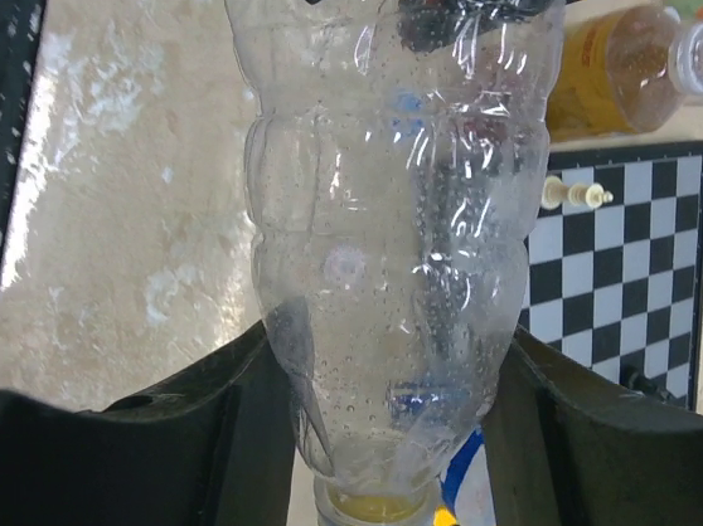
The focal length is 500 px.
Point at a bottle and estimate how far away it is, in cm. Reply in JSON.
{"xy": [633, 63], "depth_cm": 23.8}
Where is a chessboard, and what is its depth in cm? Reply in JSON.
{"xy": [616, 273], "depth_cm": 44.2}
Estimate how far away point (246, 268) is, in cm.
32.1
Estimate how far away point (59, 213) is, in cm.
27.1
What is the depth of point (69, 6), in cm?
25.8
